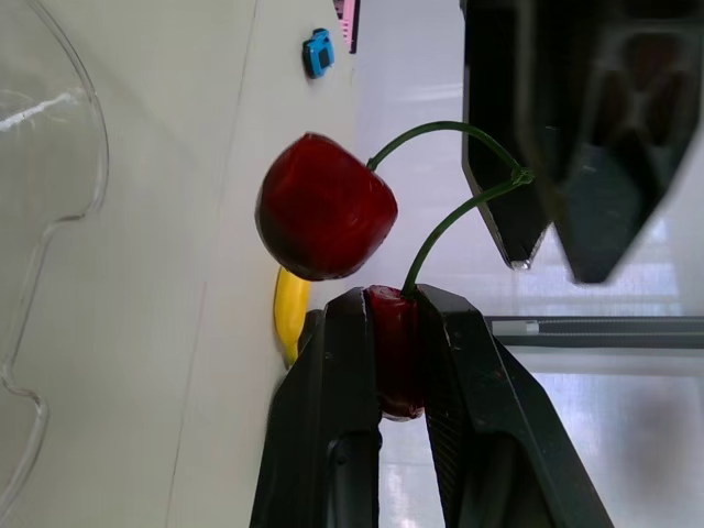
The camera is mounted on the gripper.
Q1. Which of these is closer to the viewer: the spot at pixel [518, 312] or the spot at pixel [230, 154]?
A1. the spot at pixel [230, 154]

Q2. Along the viewing direction, how far away is the spot at pixel [327, 261]? Roughly is fine.
A2. approximately 3 inches

Q3. Is the spot at pixel [592, 422] further away from the camera than the spot at pixel [185, 458]? (yes/no)
A3. yes

Q4. What is the distance between the camera and the spot at pixel [396, 366]? Roughly is fine.
A4. approximately 3 inches

Q5. Is the spot at pixel [504, 183] less than 5.4 inches out from the lens? (yes/no)
A5. yes

